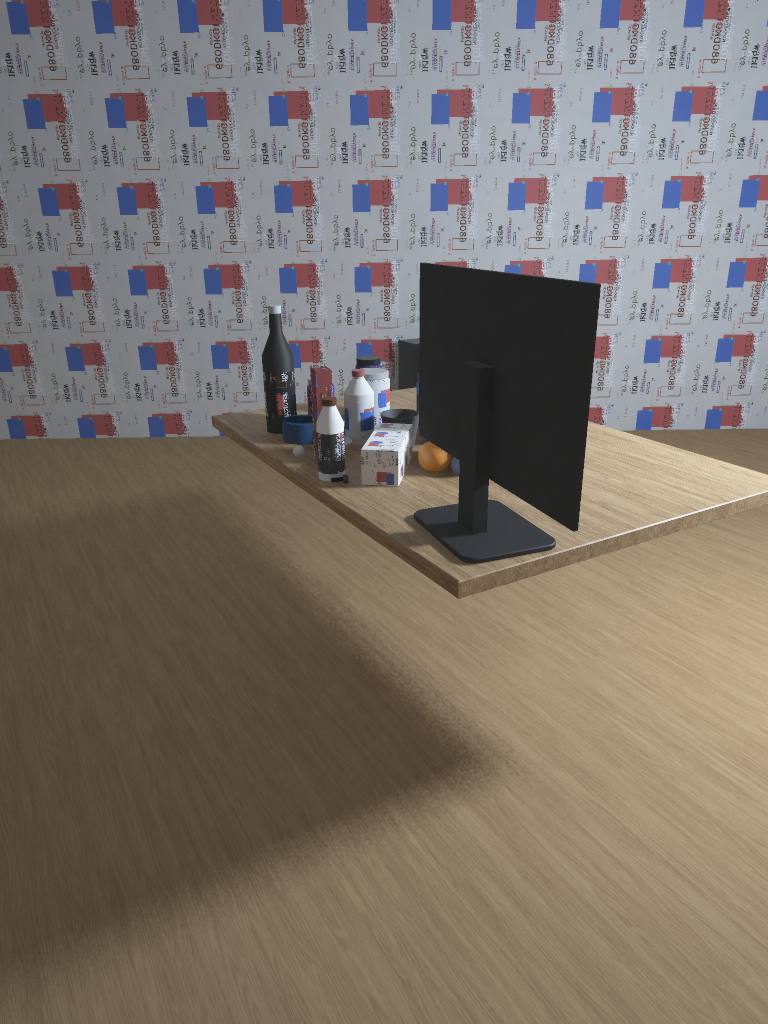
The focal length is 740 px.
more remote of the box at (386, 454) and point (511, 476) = box at (386, 454)
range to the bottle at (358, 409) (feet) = 6
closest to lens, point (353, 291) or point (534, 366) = point (534, 366)
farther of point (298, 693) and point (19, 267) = point (19, 267)
